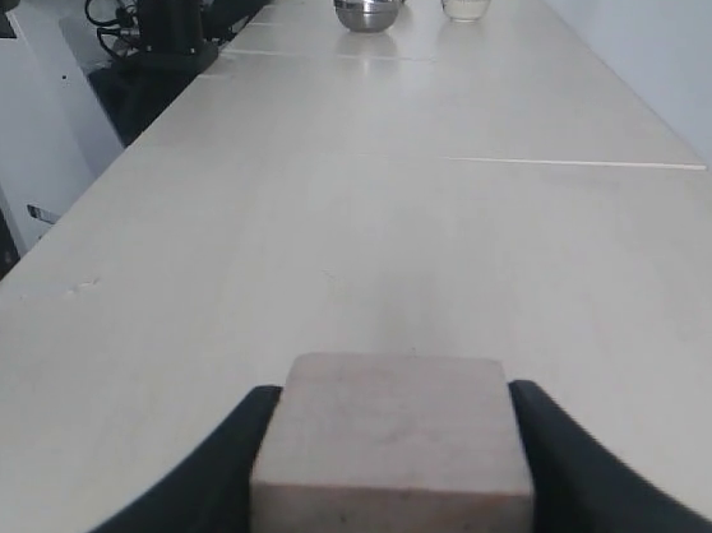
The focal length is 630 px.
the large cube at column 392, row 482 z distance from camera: 3.3 inches
